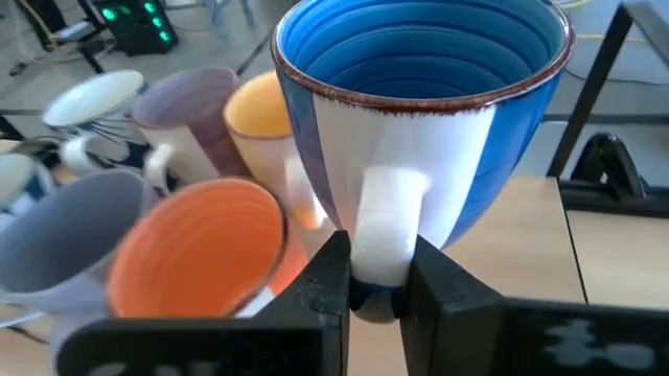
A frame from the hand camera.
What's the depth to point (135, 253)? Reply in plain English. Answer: I'd say 164 millimetres.
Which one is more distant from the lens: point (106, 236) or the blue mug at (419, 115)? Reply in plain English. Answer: Point (106, 236) is the more distant one.
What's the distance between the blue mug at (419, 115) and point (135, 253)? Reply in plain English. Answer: They're about 151 millimetres apart.
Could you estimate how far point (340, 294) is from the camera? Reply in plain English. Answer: 65 millimetres, roughly.
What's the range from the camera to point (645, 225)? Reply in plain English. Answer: Estimated at 280 millimetres.
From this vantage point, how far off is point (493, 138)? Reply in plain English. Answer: Roughly 87 millimetres.
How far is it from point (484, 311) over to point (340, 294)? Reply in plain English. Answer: I'd say 26 millimetres.
